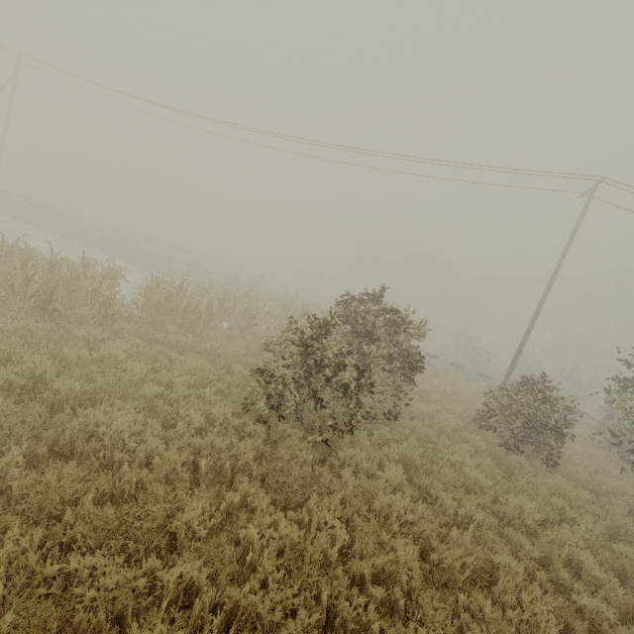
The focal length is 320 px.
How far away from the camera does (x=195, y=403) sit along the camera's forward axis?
6062 millimetres

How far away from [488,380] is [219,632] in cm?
2710

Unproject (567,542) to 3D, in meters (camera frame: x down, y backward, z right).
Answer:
(4.47, -6.29, 4.97)

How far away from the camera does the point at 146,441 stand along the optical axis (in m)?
4.95

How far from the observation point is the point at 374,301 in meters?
8.66

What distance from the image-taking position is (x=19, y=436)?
400cm

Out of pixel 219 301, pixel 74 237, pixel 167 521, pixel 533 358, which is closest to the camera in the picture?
pixel 167 521

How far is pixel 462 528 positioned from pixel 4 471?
6.77m

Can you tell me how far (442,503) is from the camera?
654cm

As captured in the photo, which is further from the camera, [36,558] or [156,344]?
[156,344]

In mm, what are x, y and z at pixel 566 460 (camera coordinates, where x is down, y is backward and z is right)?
(5055, -11195, 8799)

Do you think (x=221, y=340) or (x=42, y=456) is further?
(x=221, y=340)

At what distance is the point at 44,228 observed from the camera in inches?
1001

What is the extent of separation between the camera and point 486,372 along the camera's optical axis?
1291 inches

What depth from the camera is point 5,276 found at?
895 centimetres

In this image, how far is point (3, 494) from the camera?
3674 mm

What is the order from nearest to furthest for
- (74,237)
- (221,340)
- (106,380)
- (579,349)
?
(106,380), (221,340), (74,237), (579,349)

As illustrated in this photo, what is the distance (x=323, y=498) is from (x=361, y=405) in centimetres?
263

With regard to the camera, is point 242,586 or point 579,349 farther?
point 579,349

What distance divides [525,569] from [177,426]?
635 cm
